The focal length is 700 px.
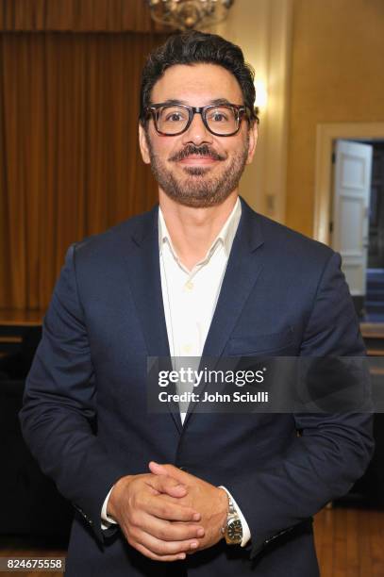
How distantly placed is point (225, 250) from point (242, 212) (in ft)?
0.27

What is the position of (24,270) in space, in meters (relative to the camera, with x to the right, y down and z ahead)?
(-1.81, -0.20, 7.59)

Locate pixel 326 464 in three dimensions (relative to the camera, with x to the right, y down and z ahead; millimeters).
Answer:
(216, 281, 1124)

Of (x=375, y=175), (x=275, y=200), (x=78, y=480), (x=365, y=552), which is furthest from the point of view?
(x=375, y=175)

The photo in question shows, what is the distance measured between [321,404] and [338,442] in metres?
0.07

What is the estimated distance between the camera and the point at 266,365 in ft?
3.81

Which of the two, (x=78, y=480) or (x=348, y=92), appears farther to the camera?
(x=348, y=92)

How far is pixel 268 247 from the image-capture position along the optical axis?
1247 millimetres

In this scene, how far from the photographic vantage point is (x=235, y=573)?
1.17m

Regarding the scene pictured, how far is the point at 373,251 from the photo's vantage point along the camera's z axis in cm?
1583

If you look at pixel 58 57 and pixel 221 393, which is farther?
pixel 58 57

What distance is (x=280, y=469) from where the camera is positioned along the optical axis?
1133 mm

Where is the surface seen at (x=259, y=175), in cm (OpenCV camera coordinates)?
(67, -111, 691)

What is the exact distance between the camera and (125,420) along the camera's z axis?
1.20m

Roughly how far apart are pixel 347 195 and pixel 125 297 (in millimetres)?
6712

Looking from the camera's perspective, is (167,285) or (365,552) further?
(365,552)

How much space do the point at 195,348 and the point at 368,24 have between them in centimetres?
658

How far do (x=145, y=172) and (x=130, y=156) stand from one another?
0.75 feet

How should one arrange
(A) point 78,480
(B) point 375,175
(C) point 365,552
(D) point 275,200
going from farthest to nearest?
(B) point 375,175, (D) point 275,200, (C) point 365,552, (A) point 78,480

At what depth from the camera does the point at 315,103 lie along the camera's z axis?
712cm

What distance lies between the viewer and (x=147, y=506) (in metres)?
1.05

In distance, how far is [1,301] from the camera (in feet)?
25.1

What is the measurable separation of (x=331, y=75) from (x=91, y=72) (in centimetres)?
245
